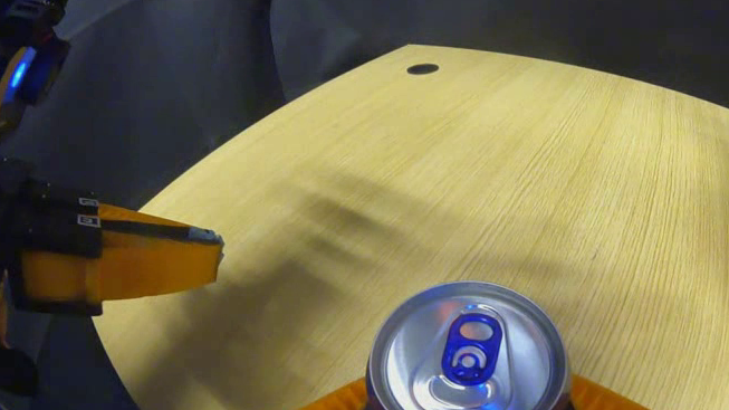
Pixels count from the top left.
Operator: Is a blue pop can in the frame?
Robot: Yes
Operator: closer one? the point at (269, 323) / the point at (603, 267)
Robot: The point at (603, 267)
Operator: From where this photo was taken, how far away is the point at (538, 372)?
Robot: 0.088 meters
